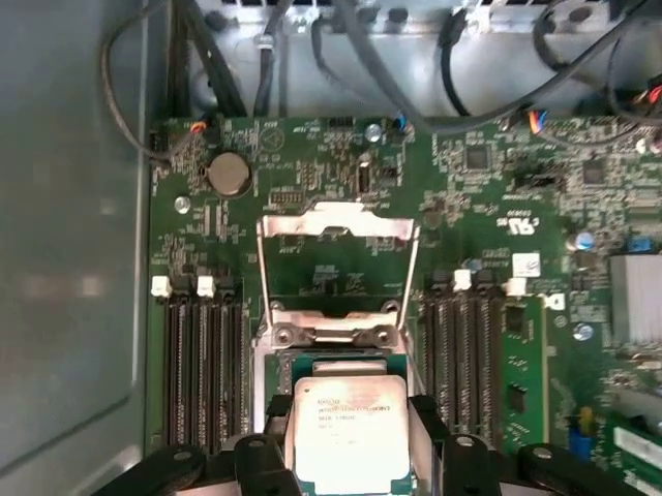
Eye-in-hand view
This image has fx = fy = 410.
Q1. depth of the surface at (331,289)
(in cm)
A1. 19.9

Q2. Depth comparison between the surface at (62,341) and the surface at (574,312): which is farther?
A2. surface at (574,312)

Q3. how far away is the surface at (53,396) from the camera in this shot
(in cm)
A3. 13.5

